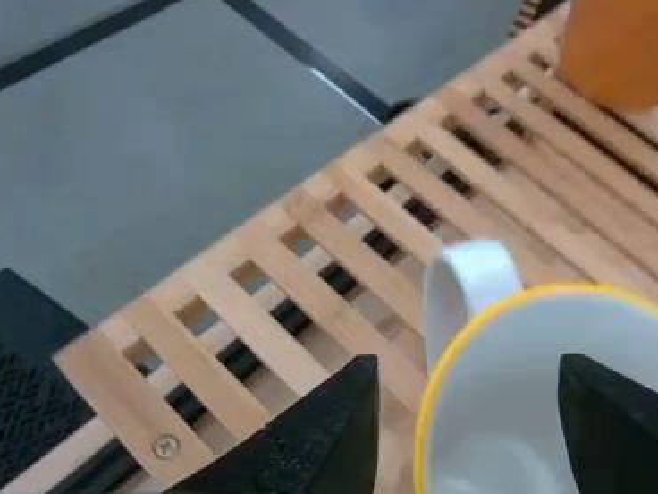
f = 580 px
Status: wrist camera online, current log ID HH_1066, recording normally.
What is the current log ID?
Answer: The current log ID is HH_1066.
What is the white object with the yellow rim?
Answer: It is a mug.
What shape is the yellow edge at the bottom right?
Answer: Round, like a circle
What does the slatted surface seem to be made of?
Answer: It seems to be made of light-coloured wood.
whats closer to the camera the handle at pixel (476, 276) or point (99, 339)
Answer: The handle at pixel (476, 276)
